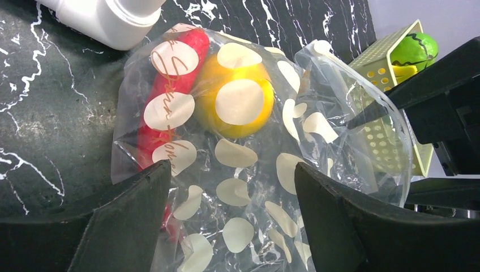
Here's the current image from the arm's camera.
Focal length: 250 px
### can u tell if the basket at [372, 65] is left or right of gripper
right

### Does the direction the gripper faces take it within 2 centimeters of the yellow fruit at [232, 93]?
no

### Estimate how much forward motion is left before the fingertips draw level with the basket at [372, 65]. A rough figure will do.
~23 centimeters

